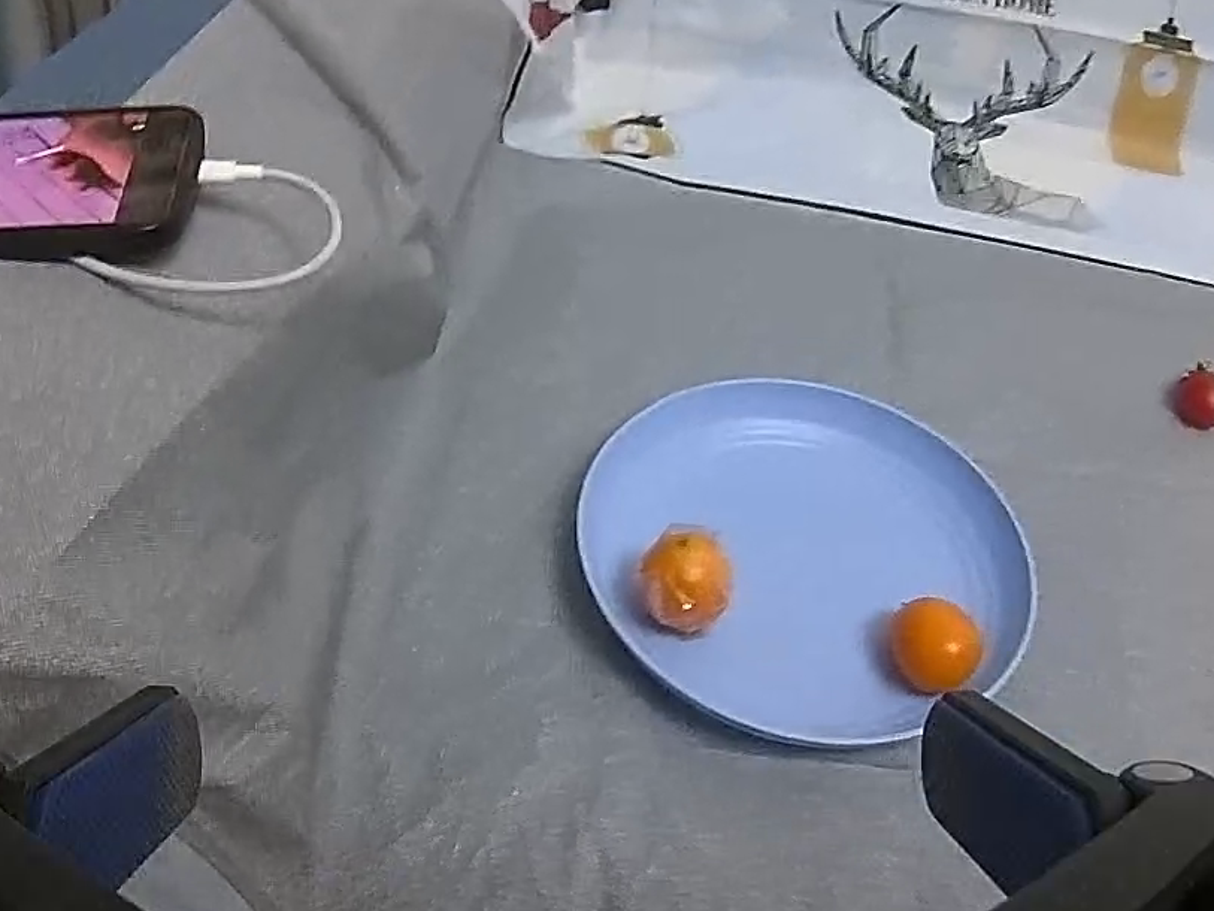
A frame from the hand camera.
The width of the blue plate at (x=844, y=514) is 0.195 meters.
By my estimate, the phone at (x=90, y=176) is 0.342 meters from the camera.
Relative to the camera, the printed deer-pattern sheet at (x=1002, y=69) sits at a depth of 0.727 meters.
